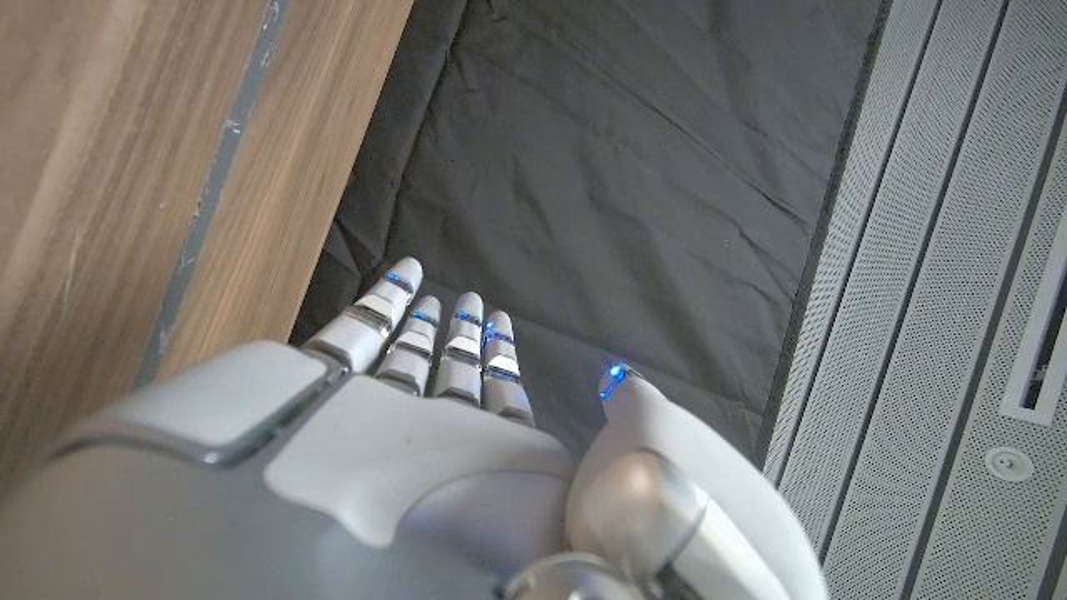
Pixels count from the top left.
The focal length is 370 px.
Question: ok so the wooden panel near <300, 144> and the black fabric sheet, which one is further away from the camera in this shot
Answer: the black fabric sheet

